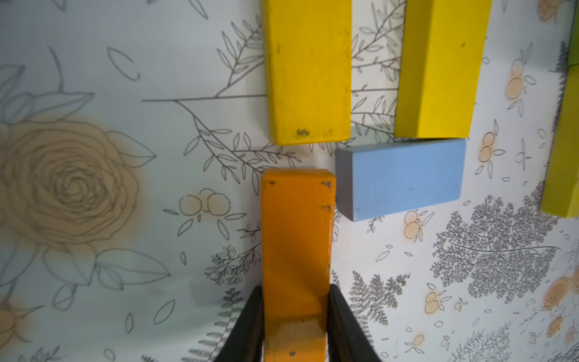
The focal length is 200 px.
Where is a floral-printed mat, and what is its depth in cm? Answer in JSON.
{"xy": [94, 187], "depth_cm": 7.2}
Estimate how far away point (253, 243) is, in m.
0.092
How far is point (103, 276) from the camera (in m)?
0.078
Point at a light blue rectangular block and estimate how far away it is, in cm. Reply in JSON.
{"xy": [401, 178], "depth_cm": 8.9}
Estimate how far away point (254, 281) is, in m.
0.096
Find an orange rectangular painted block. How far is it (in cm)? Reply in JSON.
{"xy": [296, 226], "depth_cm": 7.8}
